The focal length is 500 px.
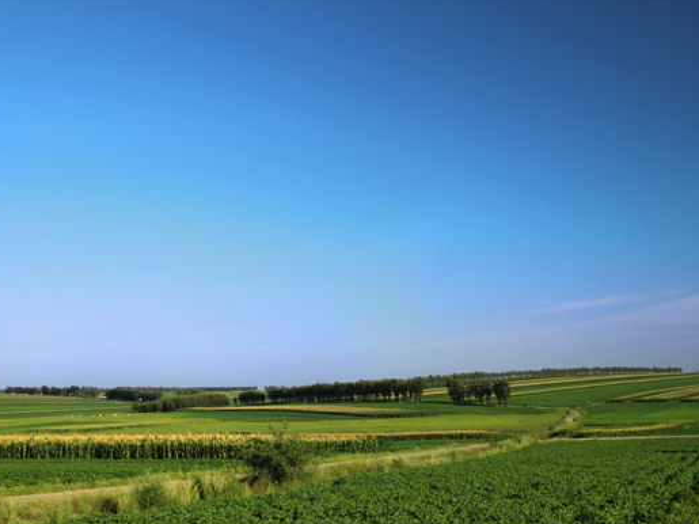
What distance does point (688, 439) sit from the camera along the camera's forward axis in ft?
150

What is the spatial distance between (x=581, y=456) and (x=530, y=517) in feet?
68.7

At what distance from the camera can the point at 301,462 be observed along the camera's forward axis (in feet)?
83.7

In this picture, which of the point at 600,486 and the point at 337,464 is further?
the point at 337,464

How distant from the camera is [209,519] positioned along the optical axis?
14191 millimetres

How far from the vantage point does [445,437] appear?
5860cm

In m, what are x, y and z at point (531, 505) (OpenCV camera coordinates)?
(5.98, 8.04, 16.40)

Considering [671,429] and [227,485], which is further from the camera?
[671,429]

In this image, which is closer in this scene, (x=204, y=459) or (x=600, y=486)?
(x=600, y=486)

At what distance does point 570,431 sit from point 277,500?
5114cm

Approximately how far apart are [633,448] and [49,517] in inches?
1548

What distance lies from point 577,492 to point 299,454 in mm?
13141

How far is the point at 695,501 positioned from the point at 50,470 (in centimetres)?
3532

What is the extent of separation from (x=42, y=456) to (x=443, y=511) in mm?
42915

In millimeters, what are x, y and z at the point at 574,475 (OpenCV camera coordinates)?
(10382, 9891, 22983)

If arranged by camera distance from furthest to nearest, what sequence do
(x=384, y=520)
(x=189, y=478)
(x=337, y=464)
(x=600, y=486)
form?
(x=337, y=464), (x=189, y=478), (x=600, y=486), (x=384, y=520)

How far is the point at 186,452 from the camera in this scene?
4460cm

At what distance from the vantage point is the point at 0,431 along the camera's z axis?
7239cm

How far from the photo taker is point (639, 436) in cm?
5449

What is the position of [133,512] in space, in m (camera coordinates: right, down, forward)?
(-7.30, 8.50, 16.88)

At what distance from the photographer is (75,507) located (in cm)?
1903

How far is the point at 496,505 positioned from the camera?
16.4 m

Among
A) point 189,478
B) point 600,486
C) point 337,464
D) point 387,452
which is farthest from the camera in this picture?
point 387,452
